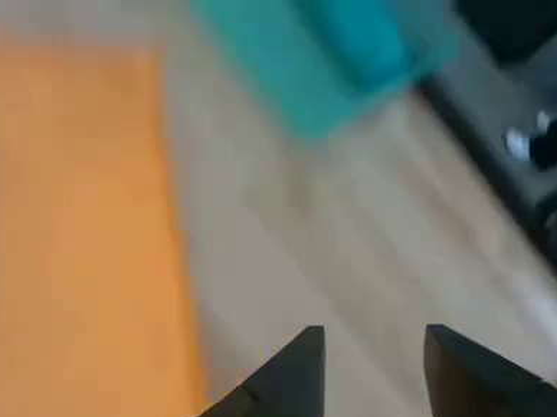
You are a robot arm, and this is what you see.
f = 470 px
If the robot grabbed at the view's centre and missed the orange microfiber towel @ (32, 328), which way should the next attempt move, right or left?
left
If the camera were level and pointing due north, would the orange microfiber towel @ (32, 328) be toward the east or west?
west
